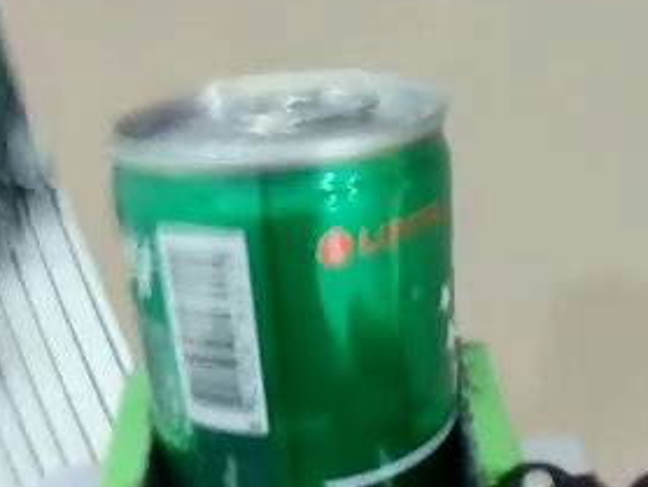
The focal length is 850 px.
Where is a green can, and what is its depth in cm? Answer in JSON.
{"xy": [285, 215], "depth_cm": 12.2}
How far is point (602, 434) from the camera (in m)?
0.356
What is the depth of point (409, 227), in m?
0.129
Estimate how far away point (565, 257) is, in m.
0.380
